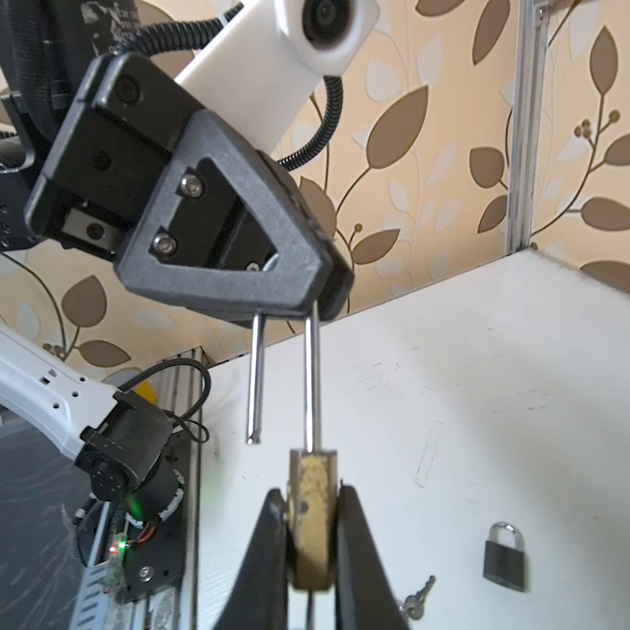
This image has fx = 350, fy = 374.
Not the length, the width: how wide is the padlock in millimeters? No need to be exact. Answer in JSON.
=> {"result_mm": 34}
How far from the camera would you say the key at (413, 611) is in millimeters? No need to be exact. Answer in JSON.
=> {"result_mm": 310}
